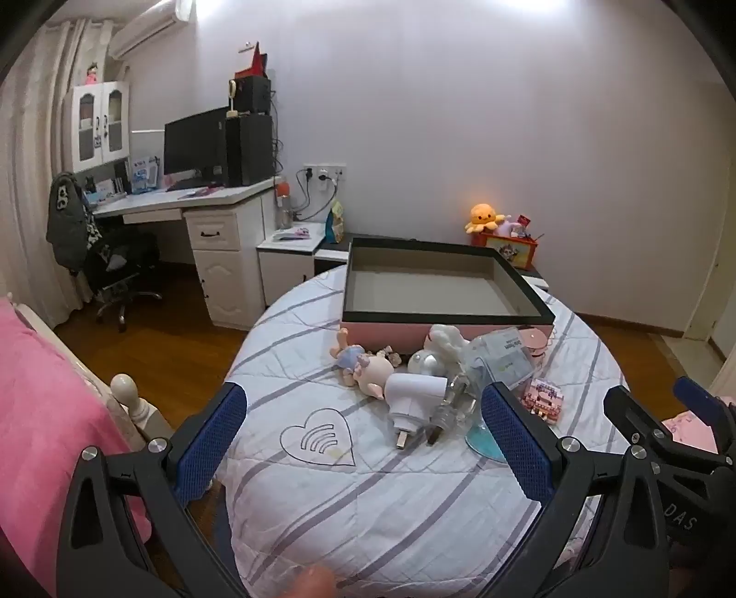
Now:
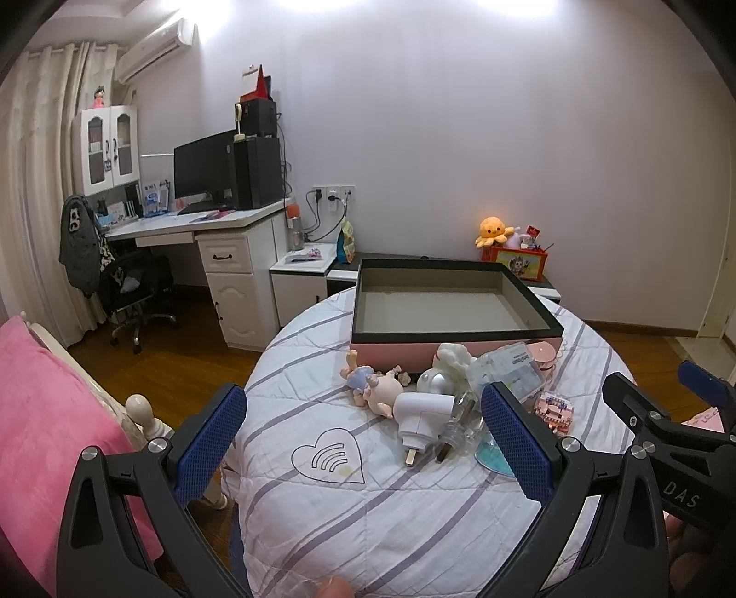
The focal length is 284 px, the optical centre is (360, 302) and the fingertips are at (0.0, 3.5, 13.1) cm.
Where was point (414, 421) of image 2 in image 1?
[405, 403]
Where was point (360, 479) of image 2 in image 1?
[350, 461]
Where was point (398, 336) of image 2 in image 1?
[389, 315]
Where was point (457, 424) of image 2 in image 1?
[449, 407]
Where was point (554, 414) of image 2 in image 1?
[545, 401]
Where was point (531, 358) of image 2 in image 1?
[523, 344]
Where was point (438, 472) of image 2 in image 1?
[429, 455]
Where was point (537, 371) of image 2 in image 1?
[528, 357]
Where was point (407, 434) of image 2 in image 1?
[398, 416]
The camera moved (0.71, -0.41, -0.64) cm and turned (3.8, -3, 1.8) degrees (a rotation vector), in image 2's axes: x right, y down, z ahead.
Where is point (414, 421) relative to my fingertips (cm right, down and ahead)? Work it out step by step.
In image 1: (405, 403)
Lens distortion: too large to triangulate
Depth by eye ≈ 23.1 cm
Right of the camera ≈ 4.8 cm
Down from the camera ≈ 10.4 cm
From the fingertips = (right, down, depth) − fingertips = (4.8, 10.4, 23.1) − (0.0, 3.5, 13.1) = (4.8, 6.9, 10.0) cm
Would the fingertips close on that exact spot? no
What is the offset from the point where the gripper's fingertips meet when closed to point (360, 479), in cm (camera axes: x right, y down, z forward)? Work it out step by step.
In image 1: (350, 461)
Lens distortion: large, but it mostly cancels out here
Corrected for the turn = (350, 461) rotated by (-3.8, 3, -1.8) degrees = (370, 487)
Parallax in x = 370 − 360 = 10 px
Pixels from centre = 370 − 360 = 10 px
Depth = (focal length × move right − pixels from centre × move ahead) ÷ parallax = (284 × 0.71 − 10 × (-0.64)) ÷ 10 = (201.64 − (-6.4)) ÷ 10 = 208.04 ÷ 10 = 20.8 cm
Right of the camera ≈ 0.0 cm
Down from the camera ≈ 15.1 cm
From the fingertips = (right, down, depth) − fingertips = (0.0, 15.1, 20.8) − (0.0, 3.5, 13.1) = (0.0, 11.6, 7.7) cm
Would the fingertips close on that exact spot? no
